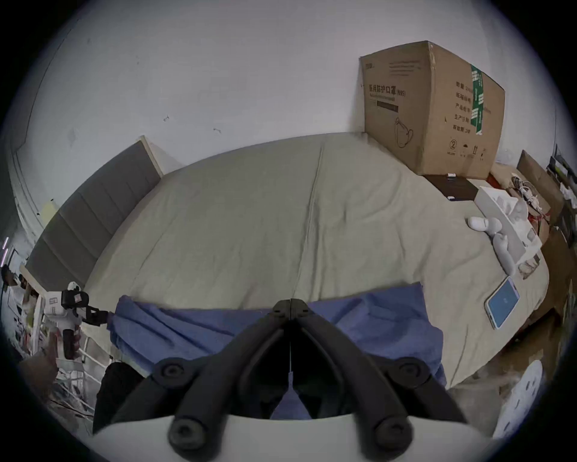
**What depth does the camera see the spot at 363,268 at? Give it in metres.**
approx. 0.291 m

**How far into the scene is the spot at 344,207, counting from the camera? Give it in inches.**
approx. 16.3 in

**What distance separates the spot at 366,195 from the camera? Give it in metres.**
approx. 0.436 m

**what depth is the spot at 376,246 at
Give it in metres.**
approx. 0.319 m

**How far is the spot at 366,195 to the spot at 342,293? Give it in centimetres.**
approx. 29.2 cm

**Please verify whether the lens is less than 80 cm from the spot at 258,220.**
yes

